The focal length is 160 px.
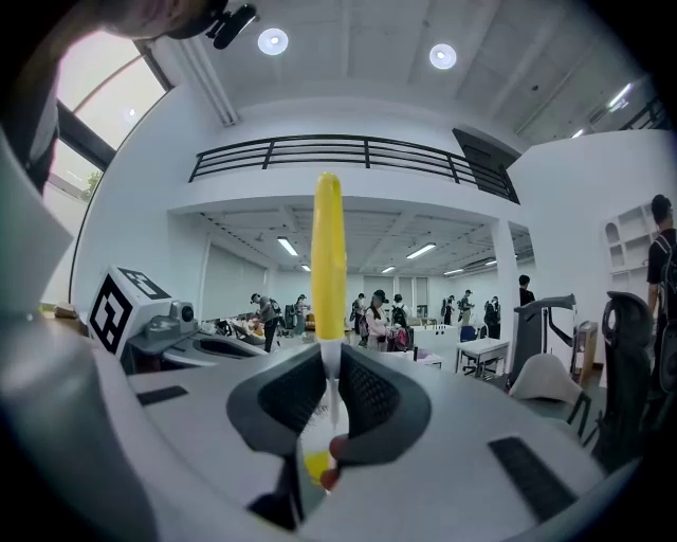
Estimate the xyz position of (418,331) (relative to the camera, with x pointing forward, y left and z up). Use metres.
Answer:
(4.019, -2.268, -1.776)

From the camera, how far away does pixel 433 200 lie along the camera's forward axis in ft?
5.86

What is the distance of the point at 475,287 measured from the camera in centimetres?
522.8

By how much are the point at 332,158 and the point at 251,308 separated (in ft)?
17.12

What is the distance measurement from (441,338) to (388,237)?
344.9 cm

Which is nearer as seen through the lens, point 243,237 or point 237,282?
point 243,237

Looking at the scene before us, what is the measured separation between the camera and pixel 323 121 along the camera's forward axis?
94.51 inches

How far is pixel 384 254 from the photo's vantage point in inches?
191.07

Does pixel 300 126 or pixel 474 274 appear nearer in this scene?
pixel 300 126

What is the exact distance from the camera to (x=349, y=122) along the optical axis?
240.4cm

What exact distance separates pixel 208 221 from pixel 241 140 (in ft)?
5.88

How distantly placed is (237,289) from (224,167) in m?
3.42

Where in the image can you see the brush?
(328, 254)

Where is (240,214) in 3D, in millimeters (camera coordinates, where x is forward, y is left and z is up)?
(2616, 1795, 1006)

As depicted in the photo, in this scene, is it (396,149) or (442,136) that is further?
(442,136)

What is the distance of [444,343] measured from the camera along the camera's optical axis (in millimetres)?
3961

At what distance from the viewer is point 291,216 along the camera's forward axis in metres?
2.55

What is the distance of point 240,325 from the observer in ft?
13.65
